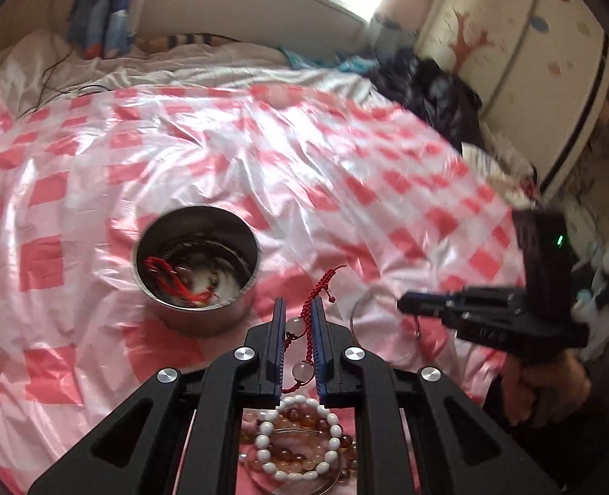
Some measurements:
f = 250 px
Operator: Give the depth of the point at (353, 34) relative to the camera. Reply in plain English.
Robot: Approximately 100.4 centimeters.
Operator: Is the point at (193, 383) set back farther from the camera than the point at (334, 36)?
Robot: Nope.
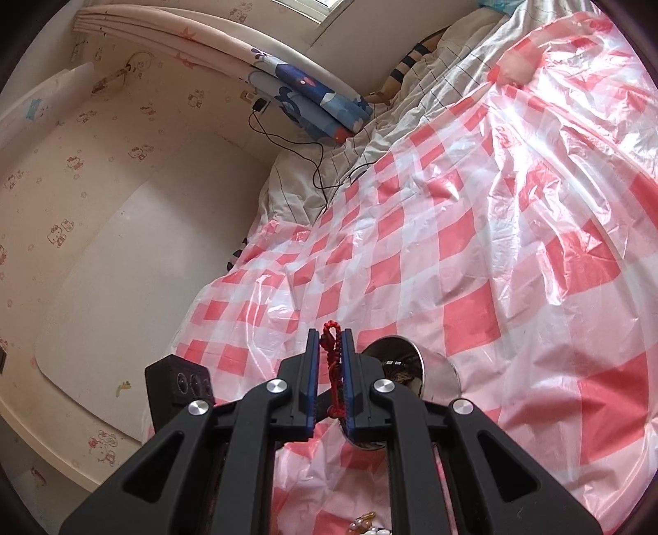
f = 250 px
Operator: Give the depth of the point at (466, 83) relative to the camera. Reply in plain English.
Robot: Approximately 38.5 centimeters.
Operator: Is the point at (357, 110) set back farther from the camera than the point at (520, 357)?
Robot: Yep.
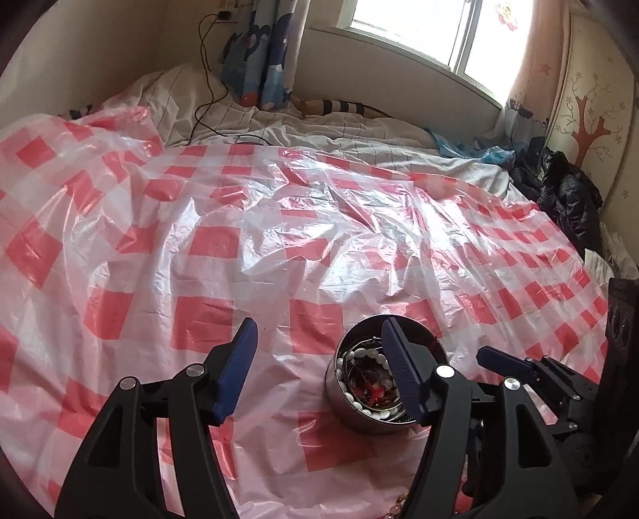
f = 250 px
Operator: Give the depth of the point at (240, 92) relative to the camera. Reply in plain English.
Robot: Approximately 65.7 centimeters.
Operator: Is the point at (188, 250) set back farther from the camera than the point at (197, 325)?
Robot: Yep.
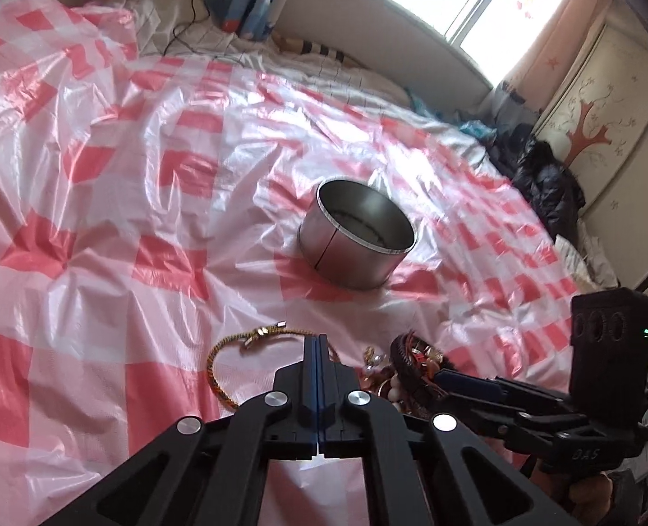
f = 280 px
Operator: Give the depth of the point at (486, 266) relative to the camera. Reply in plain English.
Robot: Approximately 40.2 centimeters.
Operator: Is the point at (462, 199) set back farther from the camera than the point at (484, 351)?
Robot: Yep.
